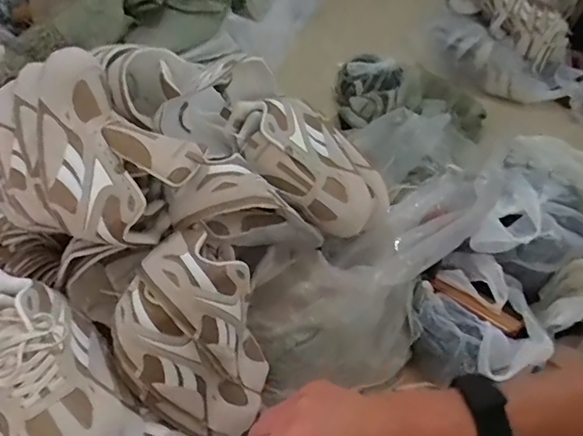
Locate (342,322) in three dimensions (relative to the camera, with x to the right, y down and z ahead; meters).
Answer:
(0.077, 0.158, 0.714)

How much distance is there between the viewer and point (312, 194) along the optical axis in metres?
0.72

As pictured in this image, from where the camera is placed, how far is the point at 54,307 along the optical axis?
23.04 inches

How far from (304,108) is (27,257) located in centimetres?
48.1

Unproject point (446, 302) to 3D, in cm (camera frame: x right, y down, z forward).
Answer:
(25.9, 14.1, 78.9)

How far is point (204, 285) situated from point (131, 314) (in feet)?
0.32

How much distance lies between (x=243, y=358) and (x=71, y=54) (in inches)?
17.68

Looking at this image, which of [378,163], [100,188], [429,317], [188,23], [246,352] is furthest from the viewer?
[188,23]

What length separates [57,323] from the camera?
0.56 meters

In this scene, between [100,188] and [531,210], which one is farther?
[531,210]

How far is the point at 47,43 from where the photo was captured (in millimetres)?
1001

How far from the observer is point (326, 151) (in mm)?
737

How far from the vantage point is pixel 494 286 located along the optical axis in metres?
0.77

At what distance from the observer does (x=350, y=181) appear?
0.73 m

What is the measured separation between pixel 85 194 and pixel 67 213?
0.03 m

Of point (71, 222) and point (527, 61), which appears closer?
point (71, 222)

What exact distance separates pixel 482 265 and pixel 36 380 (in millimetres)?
676

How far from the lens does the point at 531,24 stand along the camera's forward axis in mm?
1352

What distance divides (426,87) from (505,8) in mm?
313

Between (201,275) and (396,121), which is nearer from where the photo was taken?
(201,275)

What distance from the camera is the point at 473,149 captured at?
97.9cm

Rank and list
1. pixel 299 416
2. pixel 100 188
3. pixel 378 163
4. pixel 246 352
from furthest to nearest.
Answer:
pixel 378 163
pixel 246 352
pixel 100 188
pixel 299 416

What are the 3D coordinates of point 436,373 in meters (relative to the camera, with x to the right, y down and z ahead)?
(0.235, 0.251, 0.767)
